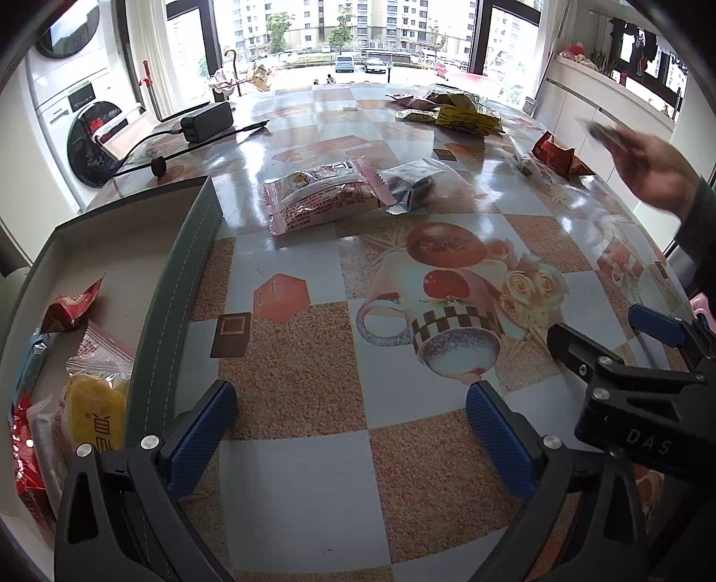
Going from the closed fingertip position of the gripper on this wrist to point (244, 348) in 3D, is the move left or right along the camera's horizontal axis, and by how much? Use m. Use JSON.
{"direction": "left", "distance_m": 0.052}

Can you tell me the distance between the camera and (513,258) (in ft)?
0.52

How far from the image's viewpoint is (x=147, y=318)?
0.09m

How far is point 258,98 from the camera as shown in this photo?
37.6cm

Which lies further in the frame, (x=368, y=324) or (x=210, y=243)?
(x=210, y=243)

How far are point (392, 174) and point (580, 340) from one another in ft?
0.51

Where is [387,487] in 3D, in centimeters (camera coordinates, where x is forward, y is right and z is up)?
(9.3, 1.5, -7.3)

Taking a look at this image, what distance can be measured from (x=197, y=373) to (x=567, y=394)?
0.19m

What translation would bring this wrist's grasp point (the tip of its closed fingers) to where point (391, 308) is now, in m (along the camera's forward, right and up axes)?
(0.008, 0.020, 0.034)

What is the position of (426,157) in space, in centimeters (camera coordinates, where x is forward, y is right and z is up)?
(22.8, 7.2, 14.1)

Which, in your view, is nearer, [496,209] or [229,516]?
[229,516]

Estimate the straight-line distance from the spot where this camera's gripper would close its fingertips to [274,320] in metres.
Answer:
0.05

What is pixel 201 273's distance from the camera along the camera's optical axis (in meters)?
0.15

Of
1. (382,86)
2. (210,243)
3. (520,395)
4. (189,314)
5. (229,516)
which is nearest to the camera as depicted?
(229,516)

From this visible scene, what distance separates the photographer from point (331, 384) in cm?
11.7

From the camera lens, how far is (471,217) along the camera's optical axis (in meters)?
0.18

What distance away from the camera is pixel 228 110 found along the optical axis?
28.4cm

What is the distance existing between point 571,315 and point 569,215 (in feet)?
0.43

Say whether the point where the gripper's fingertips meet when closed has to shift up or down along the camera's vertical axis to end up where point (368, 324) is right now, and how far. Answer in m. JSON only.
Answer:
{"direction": "up", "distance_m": 0.026}

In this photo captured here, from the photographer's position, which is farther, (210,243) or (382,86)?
(382,86)

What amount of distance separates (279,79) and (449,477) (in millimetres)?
1998

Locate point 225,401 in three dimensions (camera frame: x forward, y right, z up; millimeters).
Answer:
(100, -51, -39)

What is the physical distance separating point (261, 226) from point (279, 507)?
0.538 ft

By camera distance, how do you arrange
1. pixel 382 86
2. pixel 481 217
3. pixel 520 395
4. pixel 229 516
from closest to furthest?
pixel 229 516, pixel 520 395, pixel 481 217, pixel 382 86

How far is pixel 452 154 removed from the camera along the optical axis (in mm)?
237

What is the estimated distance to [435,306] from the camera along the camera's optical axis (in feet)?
0.45

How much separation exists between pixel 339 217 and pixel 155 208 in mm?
141
